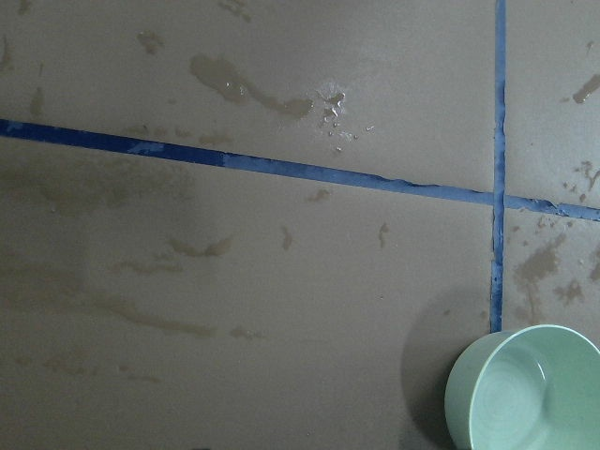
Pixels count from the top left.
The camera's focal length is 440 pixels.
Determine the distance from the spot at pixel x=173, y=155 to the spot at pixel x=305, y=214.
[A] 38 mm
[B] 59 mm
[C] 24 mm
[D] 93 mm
[D]

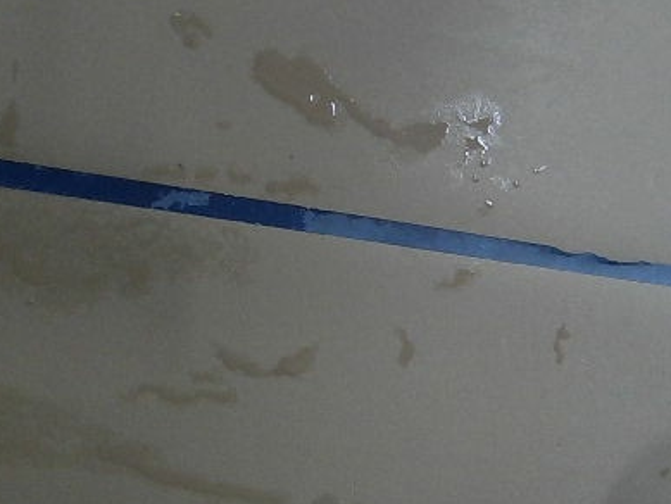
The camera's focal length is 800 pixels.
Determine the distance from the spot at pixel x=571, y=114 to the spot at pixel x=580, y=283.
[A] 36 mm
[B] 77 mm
[B]

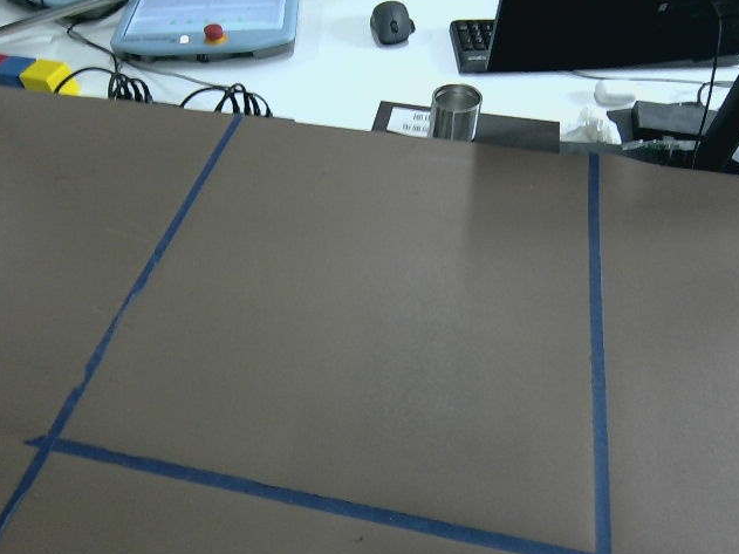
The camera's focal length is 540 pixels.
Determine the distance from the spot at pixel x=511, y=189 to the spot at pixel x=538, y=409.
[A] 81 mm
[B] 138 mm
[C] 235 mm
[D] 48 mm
[C]

